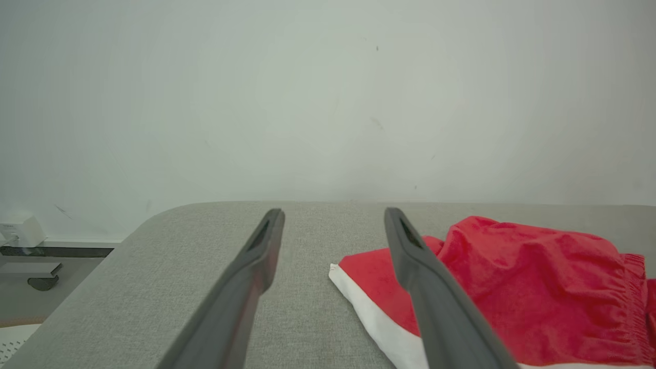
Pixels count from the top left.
Is pixel [596, 296] less than 0.12 m away from where the picture was taken? no
Find the red shorts. Give the pixel, then the depth in meters. Not visible? Then just say "skip". [512, 286], 0.199 m
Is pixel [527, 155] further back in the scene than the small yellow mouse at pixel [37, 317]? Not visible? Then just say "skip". skip
